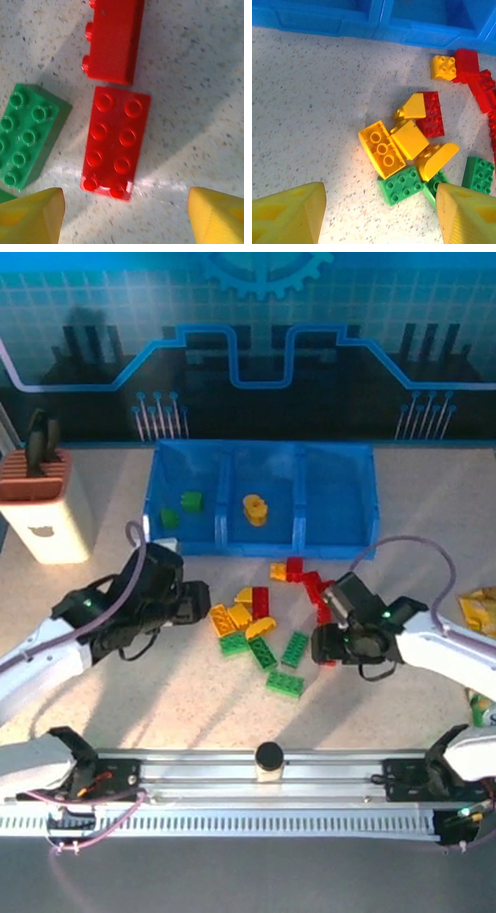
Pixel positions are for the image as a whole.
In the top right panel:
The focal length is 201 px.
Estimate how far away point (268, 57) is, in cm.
24.5
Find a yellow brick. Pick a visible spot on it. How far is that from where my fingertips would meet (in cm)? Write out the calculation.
Where the fingertips would meet: pixel (380, 193), depth ~ 9.3 cm
Yellow brick: pixel (382, 149), depth ~ 24.1 cm
Ahead = object depth - fingertip depth = 24.1 - 9.3 = 14.8 cm
Right of the fingertips ~ 0.4 cm
Down from the fingertips ~ 0.0 cm
Straight-line distance = sqrt(ahead**2 + right**2 + down**2) = sqrt(14.8**2 + 0.4**2 + 0.0**2) = 14.8 cm
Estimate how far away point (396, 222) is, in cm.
25.0
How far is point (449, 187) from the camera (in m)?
0.08
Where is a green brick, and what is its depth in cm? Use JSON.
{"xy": [401, 185], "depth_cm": 24.0}
